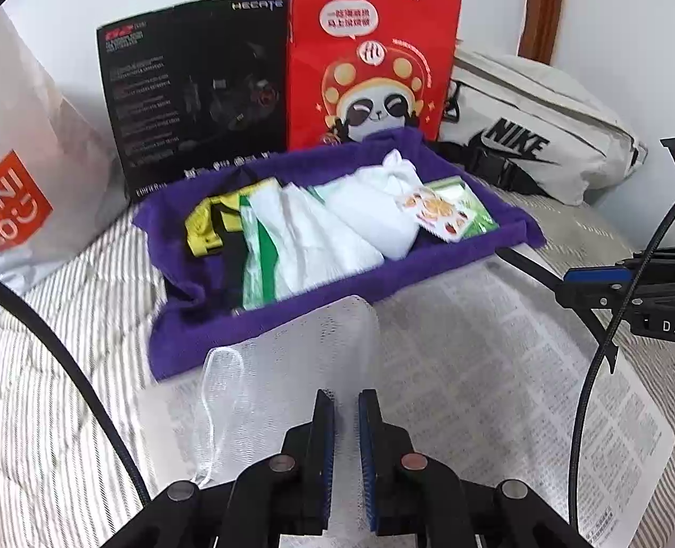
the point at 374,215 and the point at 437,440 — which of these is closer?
the point at 437,440

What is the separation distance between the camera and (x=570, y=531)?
0.040m

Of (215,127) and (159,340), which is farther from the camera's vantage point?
(215,127)

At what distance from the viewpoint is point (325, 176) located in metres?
0.368

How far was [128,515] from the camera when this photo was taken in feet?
0.404

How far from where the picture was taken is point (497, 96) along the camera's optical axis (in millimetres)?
384

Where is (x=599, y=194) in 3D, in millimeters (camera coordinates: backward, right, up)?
(-501, 537, 188)

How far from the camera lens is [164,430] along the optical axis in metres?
0.162

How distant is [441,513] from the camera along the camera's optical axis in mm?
53

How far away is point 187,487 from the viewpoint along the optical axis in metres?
0.061

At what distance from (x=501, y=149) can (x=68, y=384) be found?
57.7cm

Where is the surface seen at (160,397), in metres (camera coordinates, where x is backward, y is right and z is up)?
(-0.177, -0.115, -0.076)

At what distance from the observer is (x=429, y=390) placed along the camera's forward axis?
19.5 centimetres

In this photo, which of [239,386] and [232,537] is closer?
[232,537]

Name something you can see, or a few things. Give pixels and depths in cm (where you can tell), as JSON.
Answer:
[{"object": "Miniso bag", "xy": [3, 176]}, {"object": "purple cloth tray", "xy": [264, 314], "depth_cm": 19.4}, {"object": "black box", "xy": [200, 92], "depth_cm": 29.8}, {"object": "translucent white mesh bag", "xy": [296, 362]}, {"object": "red panda bag", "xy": [376, 54], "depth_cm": 34.0}]

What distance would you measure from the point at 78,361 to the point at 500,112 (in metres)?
0.571

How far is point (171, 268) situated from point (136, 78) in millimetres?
228

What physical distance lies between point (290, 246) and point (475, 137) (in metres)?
0.364
